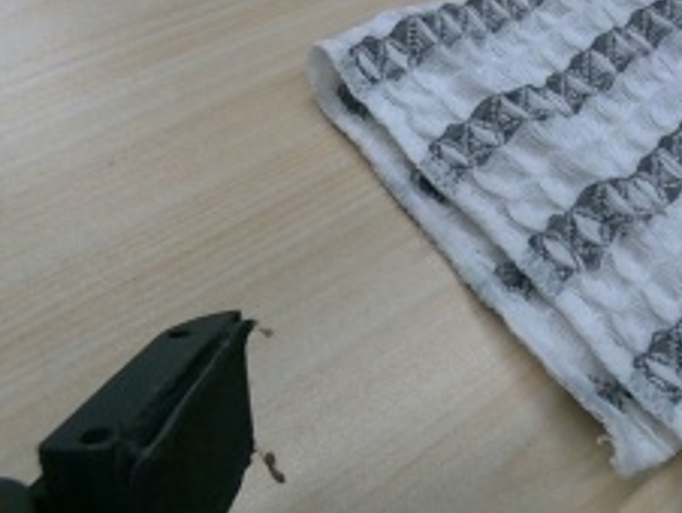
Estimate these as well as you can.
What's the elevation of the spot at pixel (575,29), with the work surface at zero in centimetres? It's 0.0 centimetres up.
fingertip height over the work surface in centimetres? The drop is 2.6 centimetres.
